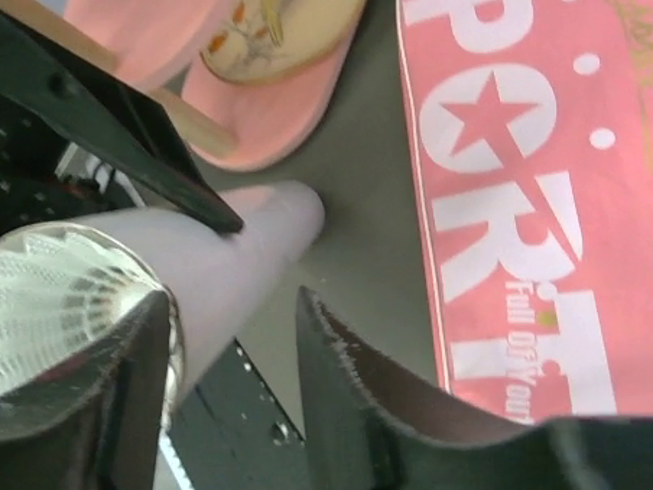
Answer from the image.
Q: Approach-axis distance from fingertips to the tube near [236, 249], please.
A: 4.9cm
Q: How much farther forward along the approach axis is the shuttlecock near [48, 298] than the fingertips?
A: 0.9cm
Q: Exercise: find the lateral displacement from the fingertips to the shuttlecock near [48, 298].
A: 5.4cm left
